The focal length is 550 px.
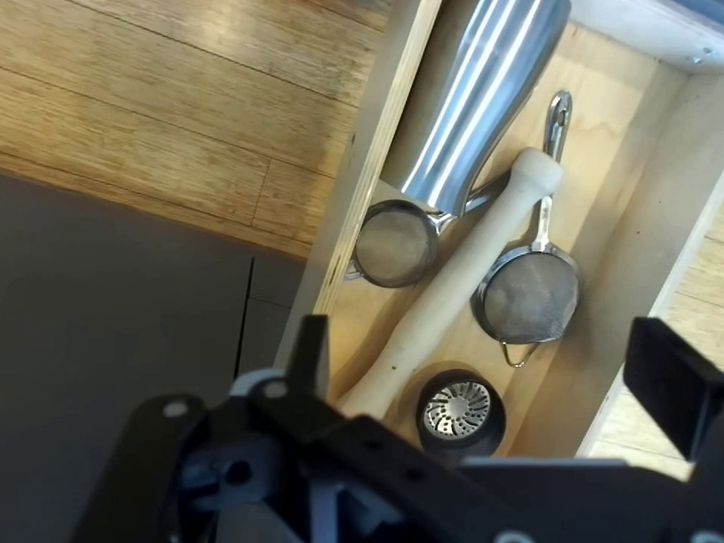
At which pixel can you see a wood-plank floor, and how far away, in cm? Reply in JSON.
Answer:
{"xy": [202, 114], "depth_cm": 106.9}

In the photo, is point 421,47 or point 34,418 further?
point 34,418

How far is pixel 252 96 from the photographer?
42.30 inches

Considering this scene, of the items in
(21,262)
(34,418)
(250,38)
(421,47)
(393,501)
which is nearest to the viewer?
(393,501)

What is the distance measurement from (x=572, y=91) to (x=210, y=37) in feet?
2.543

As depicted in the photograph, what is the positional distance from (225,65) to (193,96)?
86 millimetres

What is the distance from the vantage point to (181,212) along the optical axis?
111.7 centimetres

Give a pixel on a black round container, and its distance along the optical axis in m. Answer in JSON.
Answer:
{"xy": [462, 415], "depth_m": 0.528}

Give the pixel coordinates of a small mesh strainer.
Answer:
(395, 246)

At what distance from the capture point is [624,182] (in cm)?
48.9

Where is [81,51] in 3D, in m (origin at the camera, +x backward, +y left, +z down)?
(-0.998, 0.499, -0.392)

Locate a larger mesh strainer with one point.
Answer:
(531, 299)

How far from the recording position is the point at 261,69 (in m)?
1.061

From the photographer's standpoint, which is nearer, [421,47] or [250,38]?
[421,47]

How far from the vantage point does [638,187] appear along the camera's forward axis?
0.486m

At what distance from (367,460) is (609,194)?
0.470 meters

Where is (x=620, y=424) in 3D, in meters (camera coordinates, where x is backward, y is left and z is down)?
(-1.334, -0.629, 0.372)

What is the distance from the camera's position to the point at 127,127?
105.0 centimetres

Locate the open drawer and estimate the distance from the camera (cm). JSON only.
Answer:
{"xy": [360, 181], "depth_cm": 40.0}

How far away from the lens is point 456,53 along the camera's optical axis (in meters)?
0.396

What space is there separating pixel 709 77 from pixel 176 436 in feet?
1.663

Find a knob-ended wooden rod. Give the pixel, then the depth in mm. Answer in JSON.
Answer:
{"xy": [444, 301], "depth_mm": 460}

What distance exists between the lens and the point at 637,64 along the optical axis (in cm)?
46.8
